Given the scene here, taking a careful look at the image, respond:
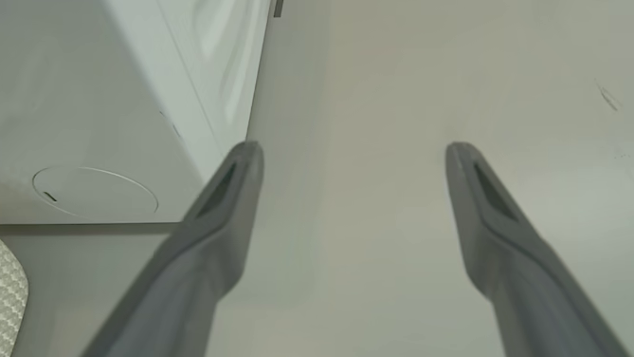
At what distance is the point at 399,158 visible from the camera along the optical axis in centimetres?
55.5

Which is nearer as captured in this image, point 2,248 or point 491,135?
point 2,248

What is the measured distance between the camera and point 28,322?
478mm

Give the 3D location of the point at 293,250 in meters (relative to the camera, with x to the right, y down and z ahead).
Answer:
(-0.025, 0.074, 0.499)

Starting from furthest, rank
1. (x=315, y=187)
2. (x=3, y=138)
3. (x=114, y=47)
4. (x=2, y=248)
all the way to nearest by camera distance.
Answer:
(x=315, y=187) > (x=2, y=248) > (x=3, y=138) > (x=114, y=47)

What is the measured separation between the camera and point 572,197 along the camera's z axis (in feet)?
1.68

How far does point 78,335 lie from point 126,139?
219 mm

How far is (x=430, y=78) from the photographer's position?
625 millimetres

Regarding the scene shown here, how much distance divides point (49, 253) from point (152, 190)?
0.17 metres

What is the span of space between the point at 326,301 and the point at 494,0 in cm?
54.6

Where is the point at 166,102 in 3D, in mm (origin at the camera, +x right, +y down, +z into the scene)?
(-110, -55, 336)

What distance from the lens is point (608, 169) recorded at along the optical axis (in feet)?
1.73

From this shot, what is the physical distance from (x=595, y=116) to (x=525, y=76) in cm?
10.2

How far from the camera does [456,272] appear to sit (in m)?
0.47

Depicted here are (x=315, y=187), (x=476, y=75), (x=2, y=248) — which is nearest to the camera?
(x=2, y=248)

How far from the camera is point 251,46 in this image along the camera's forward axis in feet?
1.90

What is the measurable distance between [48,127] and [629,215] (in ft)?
1.85

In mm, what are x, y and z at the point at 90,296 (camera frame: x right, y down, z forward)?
(-226, 117, 489)

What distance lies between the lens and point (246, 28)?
56.1 cm

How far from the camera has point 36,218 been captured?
0.49 m

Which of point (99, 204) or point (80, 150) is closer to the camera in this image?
point (80, 150)

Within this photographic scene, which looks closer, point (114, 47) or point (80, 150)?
point (114, 47)

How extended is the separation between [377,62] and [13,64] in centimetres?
46.0
